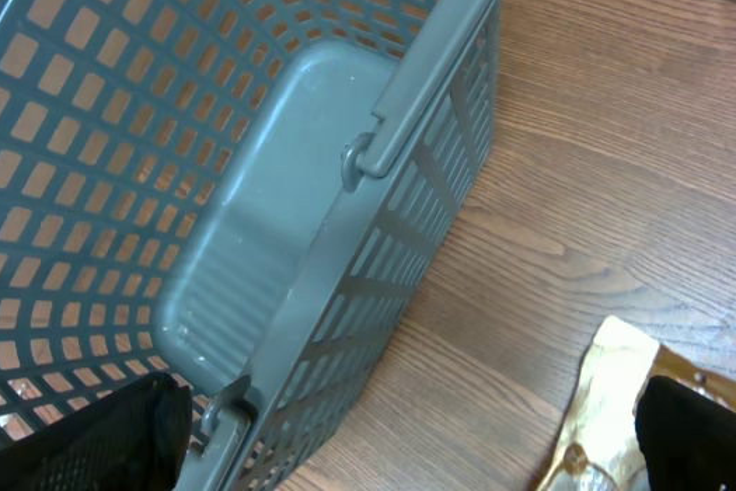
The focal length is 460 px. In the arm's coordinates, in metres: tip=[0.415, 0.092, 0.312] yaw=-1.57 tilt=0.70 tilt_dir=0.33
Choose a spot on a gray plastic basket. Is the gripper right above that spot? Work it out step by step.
Gray plastic basket: pixel (220, 142)
Where the gripper would land: (494, 350)
Gap right in the picture ≈ -0.250 m
Gap up in the picture ≈ 0.191 m
Picture right, in the arm's axes = (cos(yaw), sin(yaw)) = (cos(-1.57), sin(-1.57)) = (0.001, -1.000)
Picture up, in the arm's axes = (-sin(yaw), cos(yaw)) = (1.000, 0.001)
Move = gap right × picture right + gap up × picture up = -0.250 × (0.001, -1.000) + 0.191 × (1.000, 0.001) = (0.191, 0.250) m
New position = tip + move = (0.415, 0.092) + (0.191, 0.250) = (0.606, 0.342) m
Length of the move = √(0.191² + 0.250²) = 0.315 m
Lined up (within 0.02 m)? 0.315 ≥ 0.02, so no
